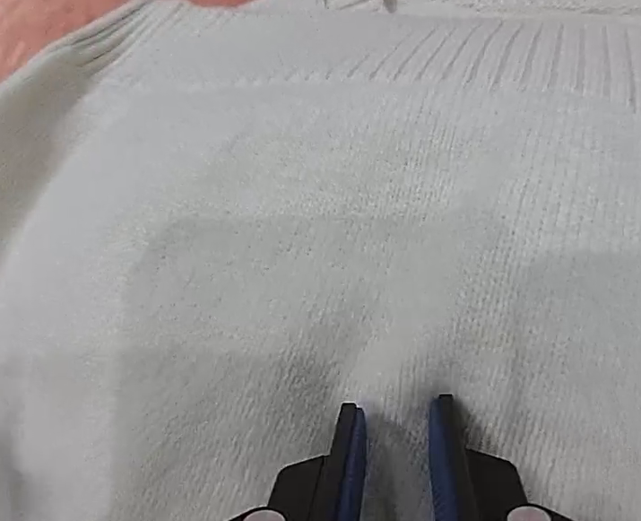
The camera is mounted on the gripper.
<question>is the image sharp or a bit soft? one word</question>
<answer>Soft</answer>
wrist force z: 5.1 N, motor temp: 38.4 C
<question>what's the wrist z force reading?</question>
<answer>The wrist z force reads 5.1 N.</answer>
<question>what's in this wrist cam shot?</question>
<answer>A white knit garment with a ribbed edge fills most of the view, with the gripper's two fingers at the bottom and a bit of pinkish-orange surface at the top left.</answer>
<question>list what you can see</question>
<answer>White knit fabric, two black and blue gripper fingers, and a patch of pinkish-orange surface.</answer>
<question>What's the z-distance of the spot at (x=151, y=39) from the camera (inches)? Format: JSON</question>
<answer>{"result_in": 10}</answer>
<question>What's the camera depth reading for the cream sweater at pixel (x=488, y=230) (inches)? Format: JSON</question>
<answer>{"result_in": 5}</answer>
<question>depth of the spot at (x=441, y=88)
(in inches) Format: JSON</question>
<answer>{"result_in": 7}</answer>
